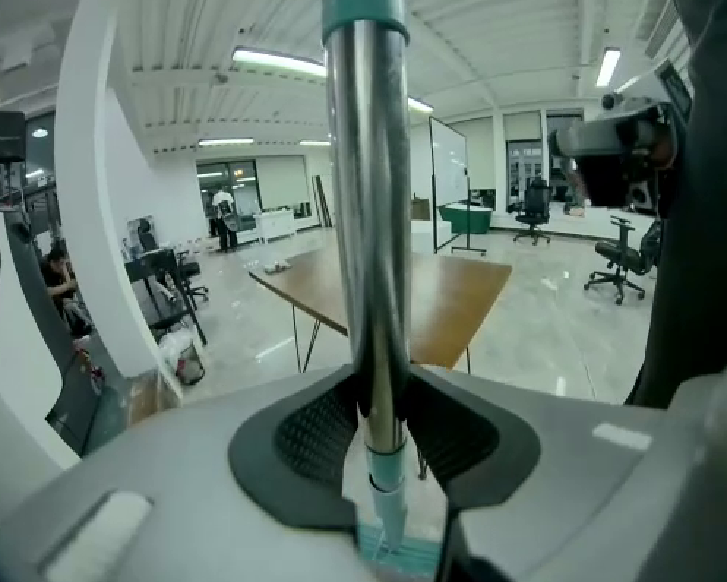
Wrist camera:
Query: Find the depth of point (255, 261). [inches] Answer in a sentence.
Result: Point (255, 261) appears at a camera distance of 162.8 inches.
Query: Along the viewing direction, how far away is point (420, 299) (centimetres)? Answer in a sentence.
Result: The camera is separated from point (420, 299) by 61.5 centimetres.
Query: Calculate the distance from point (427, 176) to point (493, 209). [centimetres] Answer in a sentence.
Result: A string stretched from point (427, 176) to point (493, 209) would measure 175.1 centimetres.
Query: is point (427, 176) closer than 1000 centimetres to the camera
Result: Yes.
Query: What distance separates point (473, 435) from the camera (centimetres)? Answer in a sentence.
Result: The depth of point (473, 435) is 6.6 centimetres.
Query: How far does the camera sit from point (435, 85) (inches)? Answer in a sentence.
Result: The camera is separated from point (435, 85) by 105.3 inches.
